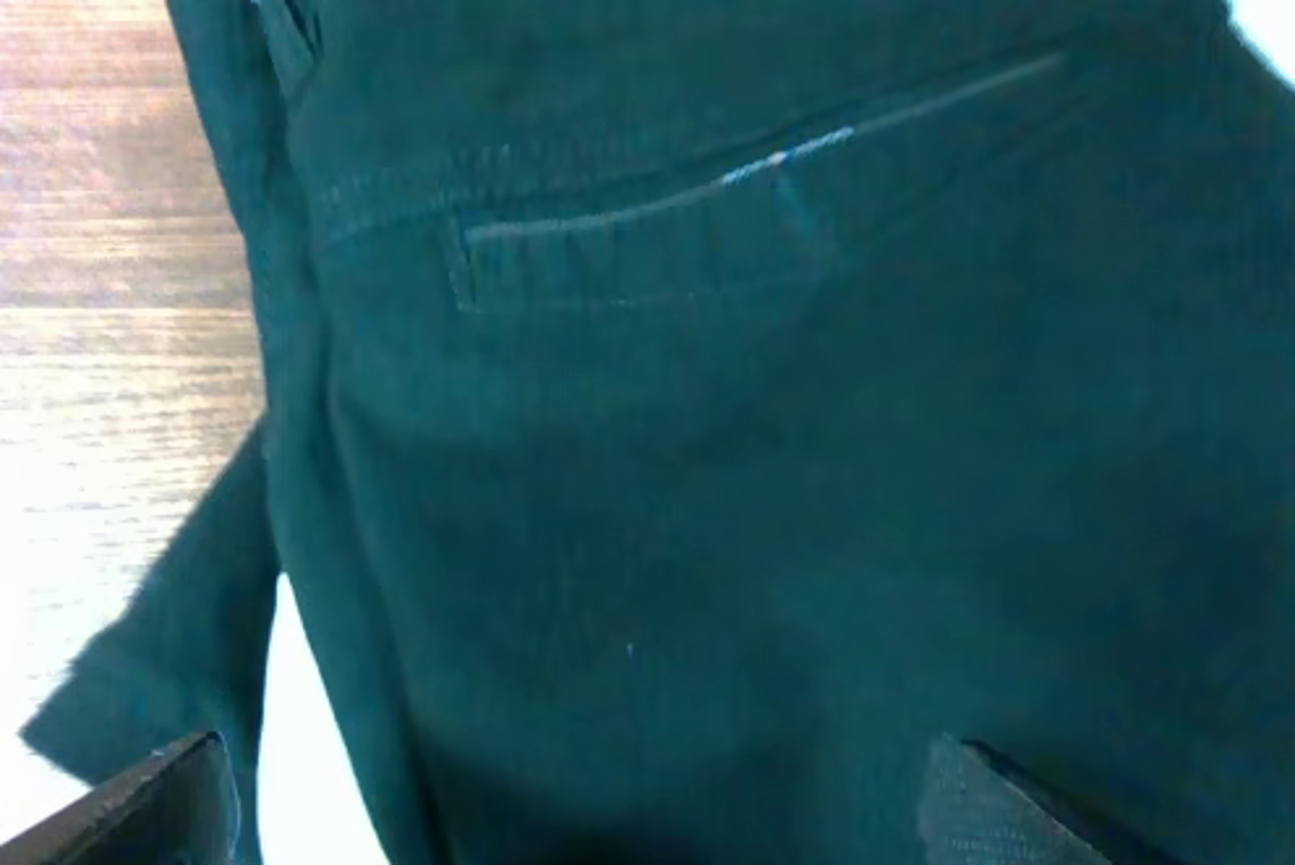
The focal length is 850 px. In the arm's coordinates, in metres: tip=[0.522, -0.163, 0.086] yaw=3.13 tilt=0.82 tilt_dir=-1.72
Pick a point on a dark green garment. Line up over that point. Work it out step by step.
Dark green garment: at (818, 497)
Where the gripper would land: (549, 788)
Gap right in the picture ~ 0.053 m
Gap up in the picture ~ 0.057 m
Picture right, in the arm's axes = (cos(yaw), sin(yaw)) = (cos(3.13), sin(3.13)) = (-1.000, 0.012)
Picture up, in the arm's axes = (-sin(yaw), cos(yaw)) = (-0.012, -1.000)
Move = gap right * picture right + gap up * picture up = 0.053 * (-1.000, 0.012) + 0.057 * (-0.012, -1.000) = (-0.054, -0.056) m
New position = tip + move = (0.522, -0.163) + (-0.054, -0.056) = (0.468, -0.219) m
Length of the move = sqrt((-0.054)**2 + (-0.056)**2) = 0.078 m
Already lined up (within 0.02 m)? 0.078 >= 0.02, so no
